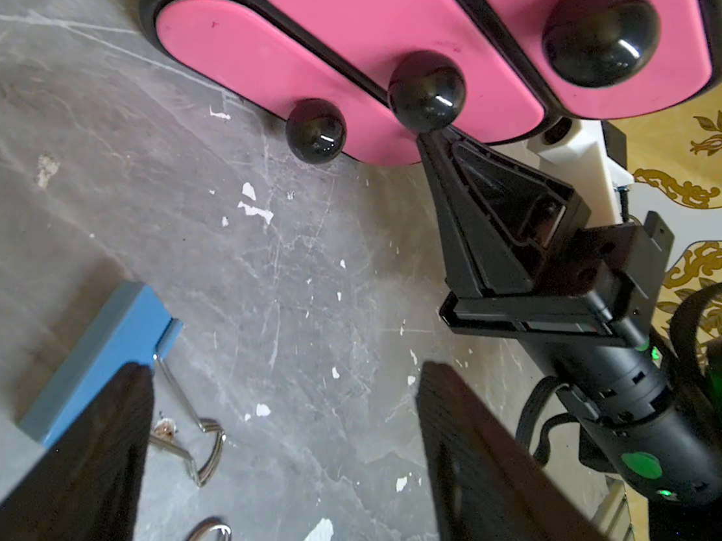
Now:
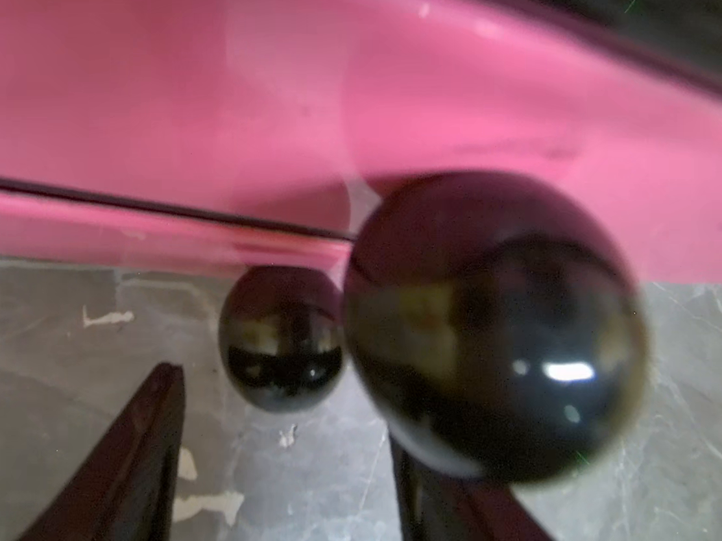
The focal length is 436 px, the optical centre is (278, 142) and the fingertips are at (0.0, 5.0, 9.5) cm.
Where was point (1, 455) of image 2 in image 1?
[180, 161]
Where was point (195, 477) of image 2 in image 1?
[255, 199]
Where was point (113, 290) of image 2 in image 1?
[221, 102]
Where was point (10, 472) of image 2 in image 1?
[184, 170]
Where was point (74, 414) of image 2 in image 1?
[208, 154]
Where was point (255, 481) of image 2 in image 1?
[277, 210]
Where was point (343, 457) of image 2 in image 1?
[311, 212]
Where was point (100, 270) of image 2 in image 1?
[216, 90]
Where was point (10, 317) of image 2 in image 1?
[180, 99]
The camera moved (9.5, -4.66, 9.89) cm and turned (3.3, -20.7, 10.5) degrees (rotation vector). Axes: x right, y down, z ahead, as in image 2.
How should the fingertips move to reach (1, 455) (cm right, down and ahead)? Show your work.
Match in image 1: (180, 161)
Lens distortion: small
With the camera's turn undone = (180, 161) rotated by (-3.3, 20.7, -10.5) degrees = (346, 189)
Shift in x = 346 - 1 = 345 px
Pixels from centre = 346 - 278 = 68 px
Depth = (focal length * move right - pixels from centre * move ahead) / shift = (436 * 9.5 - 68 * 9.89) / 345 = (4142 - 672.52) / 345 = 3469.48 / 345 = 10.1 cm
Right of the camera ≈ -6.4 cm
Down from the camera ≈ 6.8 cm
From the fingertips = (right, down, depth) - fingertips = (-6.4, 6.8, 10.1) - (0.0, 5.0, 9.5) = (-6.4, 1.8, 0.6) cm
Would the fingertips close on that exact spot? no
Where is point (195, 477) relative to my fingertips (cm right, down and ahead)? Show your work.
Match in image 1: (255, 199)
Lens distortion: small
With the camera's turn undone = (255, 199) rotated by (-3.3, 20.7, -10.5) degrees = (431, 217)
Shift in y = 217 - 477 = -260 px
Pixels from centre = 217 - 142 = 75 px
Depth = (focal length * move down - pixels from centre * move ahead) / shift = (436 * (-4.66) - 75 * 9.89) / (-260) = (-2031.76 - 741.75) / (-260) = -2773.51 / (-260) = 10.7 cm
Right of the camera ≈ -2.0 cm
Down from the camera ≈ 7.8 cm
From the fingertips = (right, down, depth) - fingertips = (-2.0, 7.8, 10.7) - (0.0, 5.0, 9.5) = (-2.0, 2.8, 1.2) cm
Would the fingertips close on that exact spot? no
